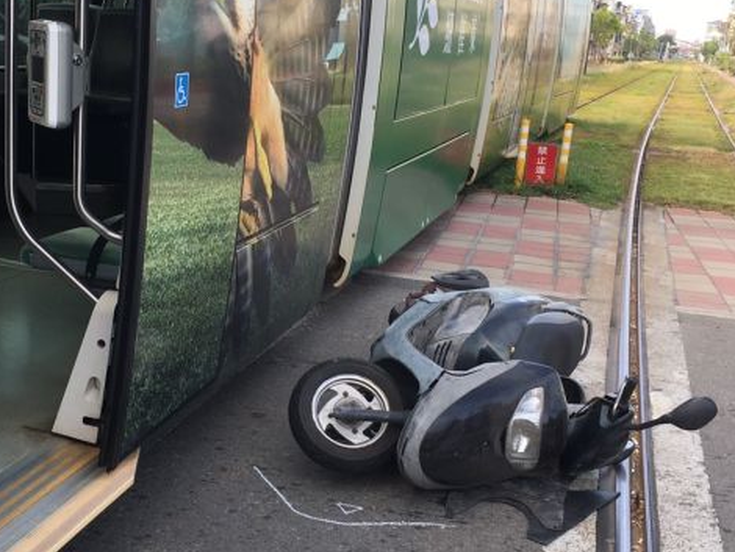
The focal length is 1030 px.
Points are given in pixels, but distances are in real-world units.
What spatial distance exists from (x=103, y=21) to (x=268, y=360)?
7.41ft

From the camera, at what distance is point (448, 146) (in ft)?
28.0

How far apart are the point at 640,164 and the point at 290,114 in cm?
1298

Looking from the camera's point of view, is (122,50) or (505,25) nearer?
(122,50)

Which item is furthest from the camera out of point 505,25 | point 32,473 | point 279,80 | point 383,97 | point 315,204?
point 505,25

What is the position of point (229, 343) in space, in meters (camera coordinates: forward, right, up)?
(4.05, -0.55, -0.27)

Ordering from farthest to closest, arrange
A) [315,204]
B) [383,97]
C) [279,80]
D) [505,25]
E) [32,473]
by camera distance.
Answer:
[505,25] > [383,97] > [315,204] > [279,80] > [32,473]

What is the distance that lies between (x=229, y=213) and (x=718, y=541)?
2.27 metres

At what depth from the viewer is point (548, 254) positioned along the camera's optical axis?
9.30 m

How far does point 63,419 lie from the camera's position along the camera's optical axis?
11.4 feet

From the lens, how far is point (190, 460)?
4.38m

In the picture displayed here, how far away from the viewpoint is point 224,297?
12.7 feet

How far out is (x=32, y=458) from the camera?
3.33 metres

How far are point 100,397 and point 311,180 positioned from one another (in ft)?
5.71

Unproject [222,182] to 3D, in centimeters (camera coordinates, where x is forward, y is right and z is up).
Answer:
(364, -52, 33)

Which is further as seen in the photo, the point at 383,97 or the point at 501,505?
the point at 383,97

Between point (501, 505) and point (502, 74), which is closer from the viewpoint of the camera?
point (501, 505)

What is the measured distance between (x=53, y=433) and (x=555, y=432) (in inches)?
74.4

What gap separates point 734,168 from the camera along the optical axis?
54.6ft

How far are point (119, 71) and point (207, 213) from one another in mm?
1041

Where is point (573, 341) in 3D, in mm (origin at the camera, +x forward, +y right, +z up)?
(4656, 910, -293)

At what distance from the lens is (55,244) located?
5.94 metres

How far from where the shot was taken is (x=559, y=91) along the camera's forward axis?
59.0 feet
